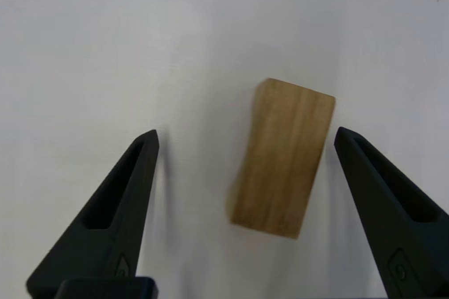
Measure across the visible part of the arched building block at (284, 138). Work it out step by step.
Actual size ≈ 6.0 cm
Endpoints: (261, 231), (298, 85)
Apparent size = √((298 − 261)² + (231 − 85)²) = 151 px
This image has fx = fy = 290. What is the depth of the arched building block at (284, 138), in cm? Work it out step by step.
Distance from the camera = focal length × actual size / apparent size = 290 × 6.0 / 151 = 11.5 cm
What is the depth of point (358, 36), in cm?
13.5
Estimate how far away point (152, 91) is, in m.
0.127
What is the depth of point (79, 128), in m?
0.126
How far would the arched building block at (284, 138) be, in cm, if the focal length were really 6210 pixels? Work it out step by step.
Distance from the camera = focal length × actual size / apparent size = 6210 × 6.0 / 151 = 246.8 cm
